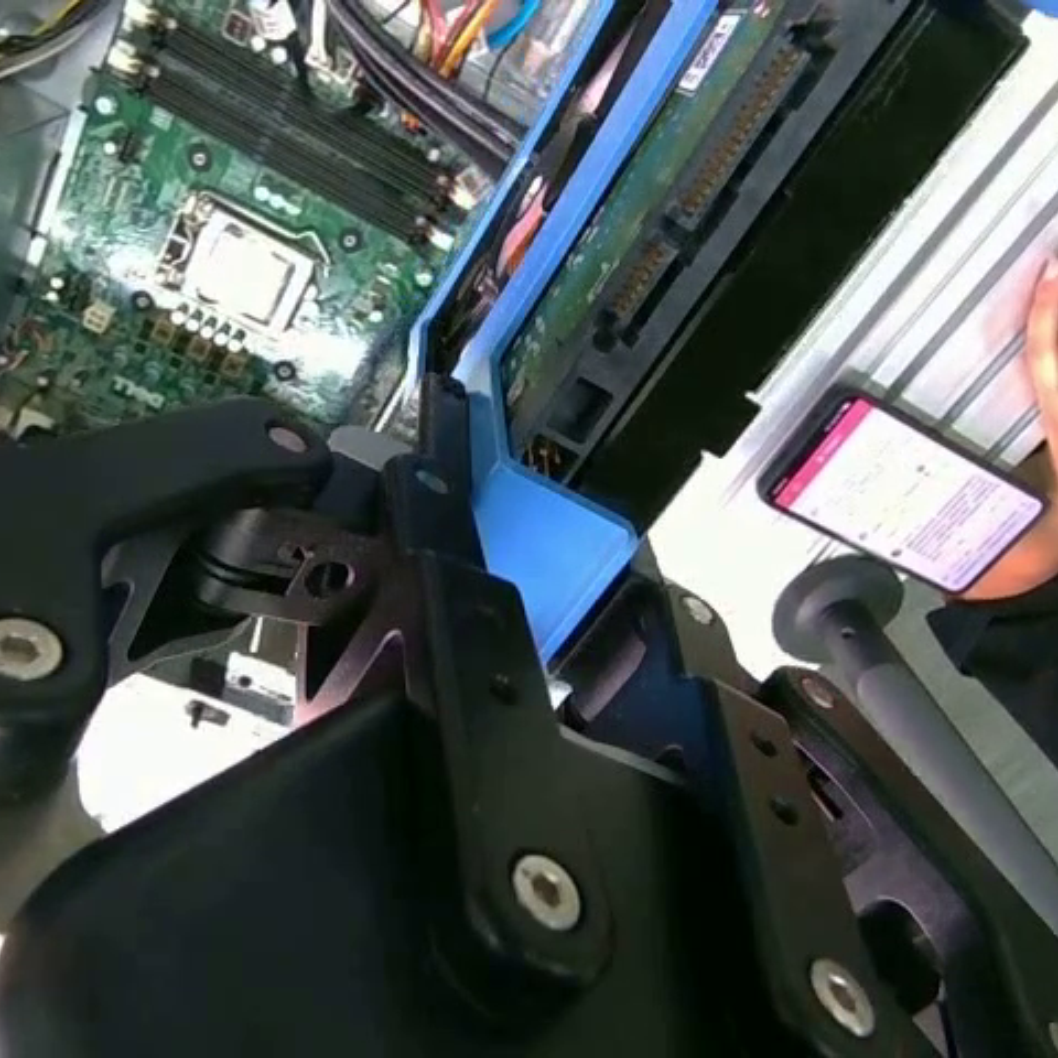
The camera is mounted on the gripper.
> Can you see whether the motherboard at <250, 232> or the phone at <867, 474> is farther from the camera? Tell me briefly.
For the motherboard at <250, 232> versus the phone at <867, 474>, the deeper object is the phone.
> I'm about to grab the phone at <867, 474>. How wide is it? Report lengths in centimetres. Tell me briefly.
The true width of the phone at <867, 474> is 7.7 cm.
